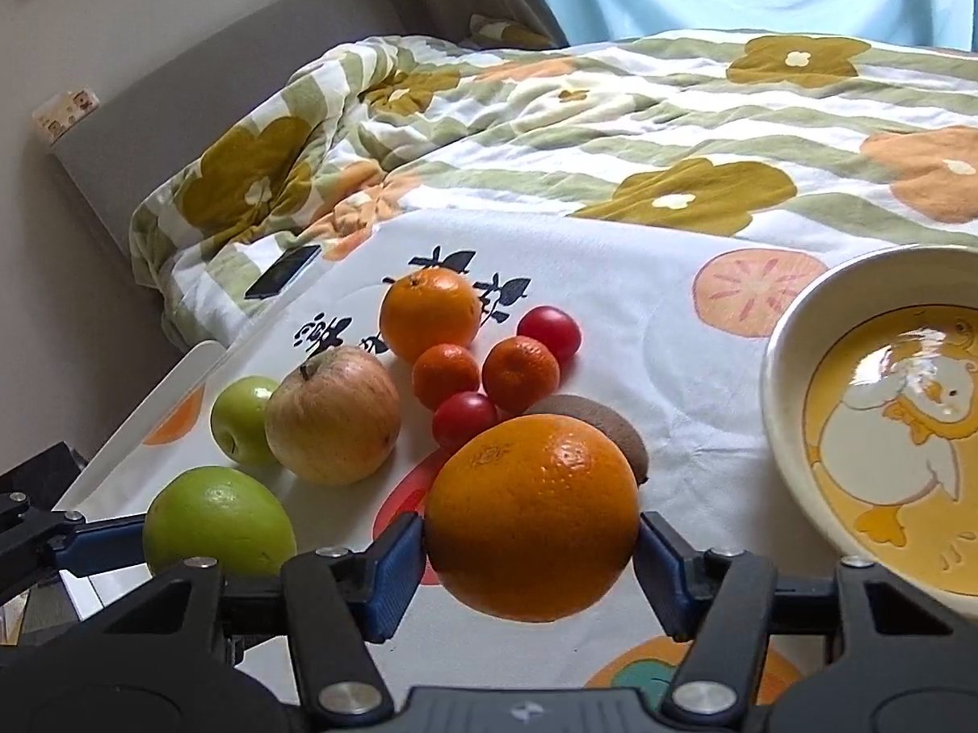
The orange at (531,513) width?
1.8 in
Which is closest to the camera between the green fruit at (217,513) and the cartoon-printed bowl?
The green fruit
